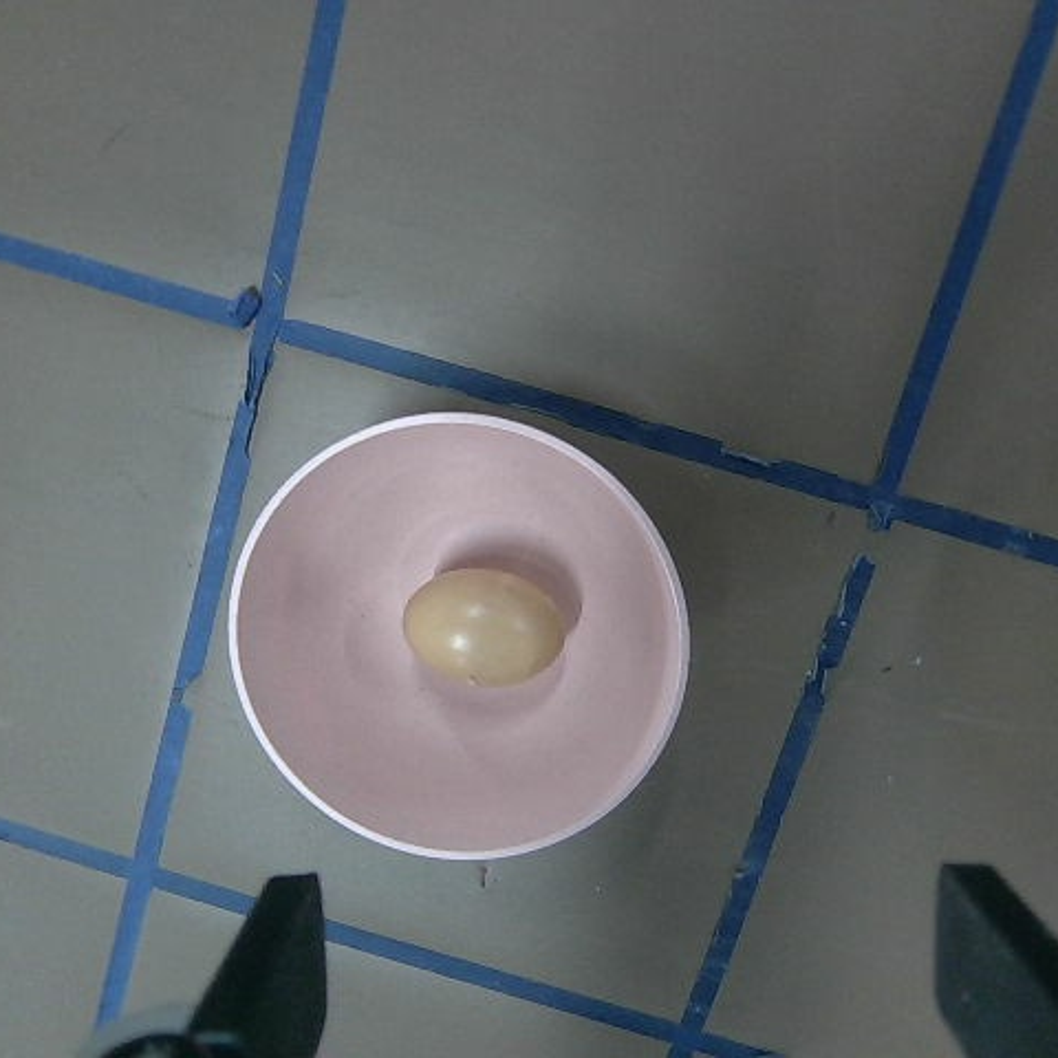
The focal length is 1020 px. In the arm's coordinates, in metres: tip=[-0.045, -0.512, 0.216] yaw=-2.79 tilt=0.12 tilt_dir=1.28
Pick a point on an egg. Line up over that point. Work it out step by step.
Egg: at (481, 627)
Going straight down, the gripper lands at: (621, 587)
Gap right in the image ≈ -0.047 m
Gap up in the image ≈ -0.013 m
Image right, in the arm's axes = (cos(yaw), sin(yaw)) = (cos(-2.79), sin(-2.79)) = (-0.939, -0.344)
Image up, in the arm's axes = (-sin(yaw), cos(yaw)) = (0.344, -0.939)
Move = gap right × image right + gap up × image up = -0.047 × (-0.939, -0.344) + (-0.013) × (0.344, -0.939) = (0.040, 0.028) m
New position = tip + move = (-0.045, -0.512) + (0.040, 0.028) = (-0.005, -0.484) m
Length of the move = √(0.040² + 0.028²) = 0.049 m
Lined up before moving (within 0.02 m)? 0.049 ≥ 0.02, so no
